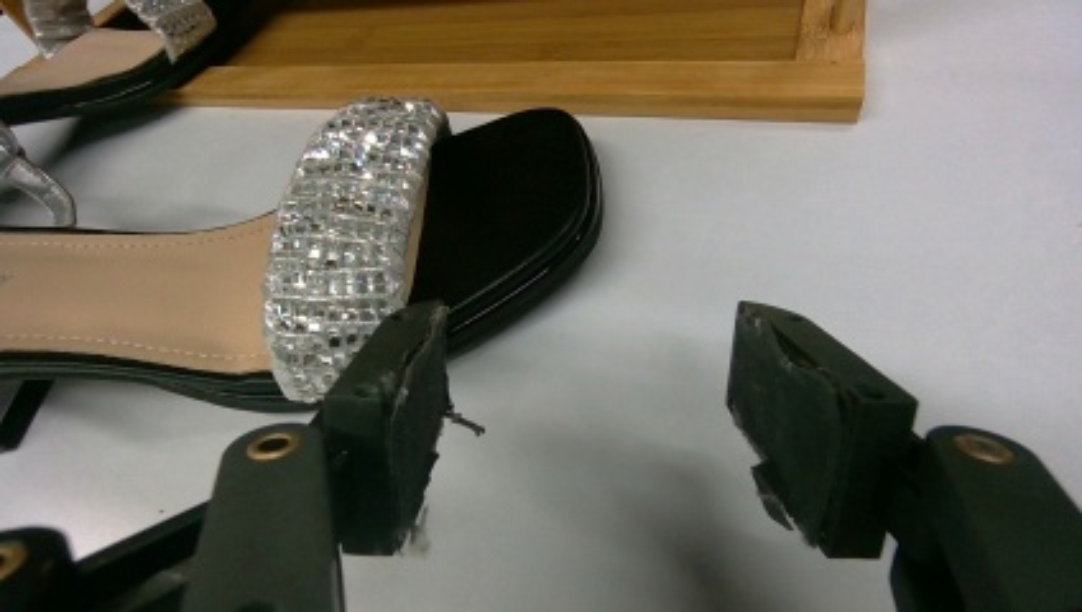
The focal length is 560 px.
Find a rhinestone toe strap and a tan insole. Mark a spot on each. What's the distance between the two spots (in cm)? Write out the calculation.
Rhinestone toe strap: pixel (335, 279), depth ≈ 12.2 cm
Tan insole: pixel (103, 54), depth ≈ 27.9 cm
Gap in the image plane ≈ 21.4 cm
Depth gap = 27.9 - 12.2 = 15.7 cm
Distance = sqrt(gap in the image plane^2 + depth gap^2) = sqrt(21.4^2 + 15.7^2) = 26.5 cm
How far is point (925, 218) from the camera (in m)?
0.148
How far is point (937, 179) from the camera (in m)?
0.154
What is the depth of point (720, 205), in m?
0.165
